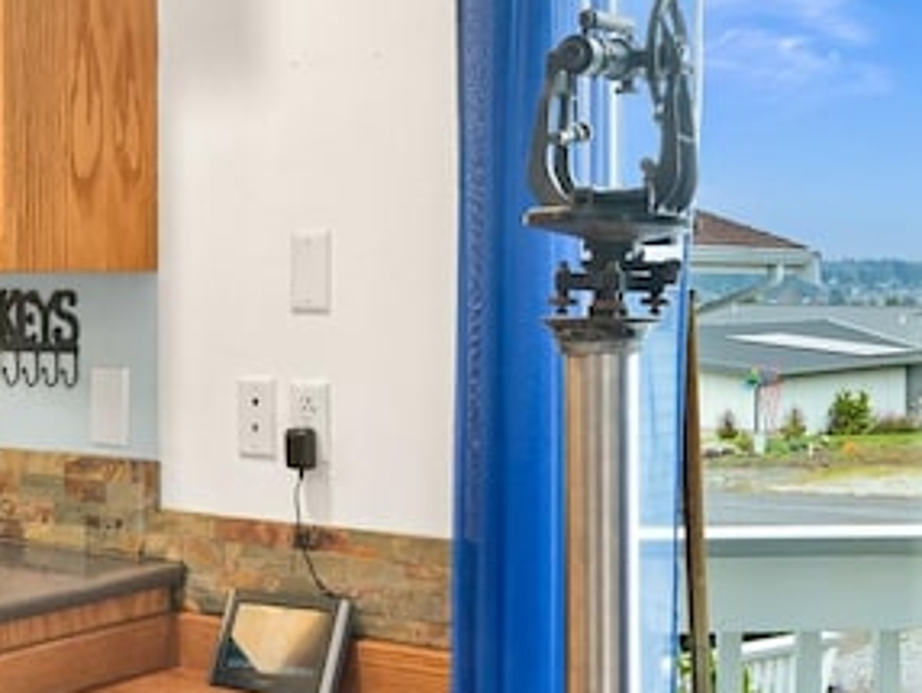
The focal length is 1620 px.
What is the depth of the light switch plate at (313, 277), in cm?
228.1
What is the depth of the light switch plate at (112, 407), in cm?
250.0
